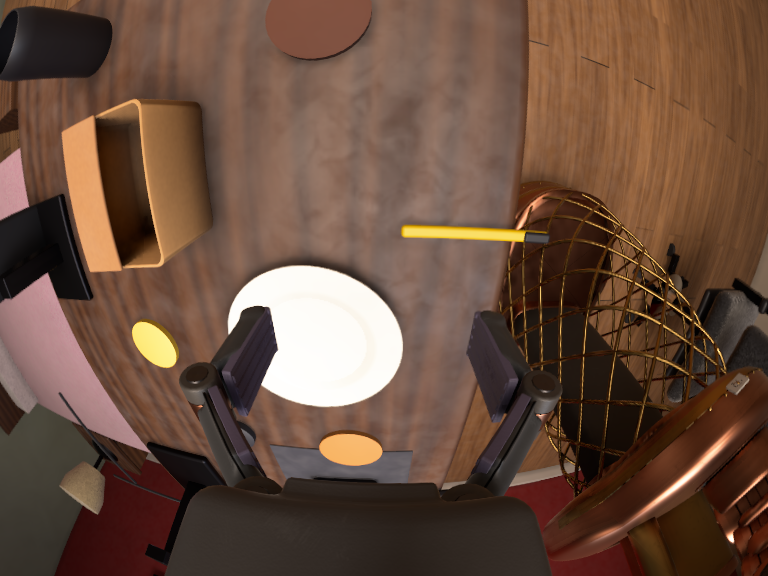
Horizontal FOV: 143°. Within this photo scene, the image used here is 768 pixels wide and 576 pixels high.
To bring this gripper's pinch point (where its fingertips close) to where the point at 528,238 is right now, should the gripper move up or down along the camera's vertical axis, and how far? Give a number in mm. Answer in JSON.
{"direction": "up", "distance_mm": 68}

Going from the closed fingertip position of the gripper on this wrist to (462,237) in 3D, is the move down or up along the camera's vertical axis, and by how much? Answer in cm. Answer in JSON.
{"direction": "up", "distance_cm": 6.7}

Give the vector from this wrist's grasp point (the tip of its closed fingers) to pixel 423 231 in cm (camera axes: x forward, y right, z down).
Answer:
(13.6, 4.1, -7.1)

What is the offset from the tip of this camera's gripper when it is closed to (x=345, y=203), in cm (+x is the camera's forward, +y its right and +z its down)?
(13.1, -2.9, -9.6)

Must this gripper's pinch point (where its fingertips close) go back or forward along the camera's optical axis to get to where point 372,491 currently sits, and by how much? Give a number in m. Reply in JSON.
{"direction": "back", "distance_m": 0.082}

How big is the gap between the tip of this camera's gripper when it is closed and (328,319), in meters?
0.19

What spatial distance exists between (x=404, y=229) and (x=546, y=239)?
0.14 metres

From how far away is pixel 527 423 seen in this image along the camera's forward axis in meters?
0.08

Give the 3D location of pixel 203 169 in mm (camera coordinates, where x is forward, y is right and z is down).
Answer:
(235, -167, -109)

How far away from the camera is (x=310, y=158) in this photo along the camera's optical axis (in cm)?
24.6

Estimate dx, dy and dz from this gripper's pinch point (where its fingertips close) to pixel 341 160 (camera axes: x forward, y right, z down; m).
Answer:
(0.113, -0.031, -0.130)

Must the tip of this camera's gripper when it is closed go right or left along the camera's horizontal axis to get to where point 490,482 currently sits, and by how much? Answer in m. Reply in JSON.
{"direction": "right", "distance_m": 0.034}

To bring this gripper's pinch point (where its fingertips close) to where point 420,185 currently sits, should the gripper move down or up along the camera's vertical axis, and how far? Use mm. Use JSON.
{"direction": "up", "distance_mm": 111}

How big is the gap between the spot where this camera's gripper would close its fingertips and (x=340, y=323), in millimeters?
192

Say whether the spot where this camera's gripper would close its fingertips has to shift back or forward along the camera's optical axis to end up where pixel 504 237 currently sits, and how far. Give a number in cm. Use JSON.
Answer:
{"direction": "forward", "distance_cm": 13.9}

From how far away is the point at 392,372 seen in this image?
0.35 metres

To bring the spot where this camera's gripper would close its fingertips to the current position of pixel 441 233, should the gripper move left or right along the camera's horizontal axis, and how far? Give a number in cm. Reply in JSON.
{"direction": "right", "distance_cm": 5.8}

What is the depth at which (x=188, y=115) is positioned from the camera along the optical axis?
0.20m
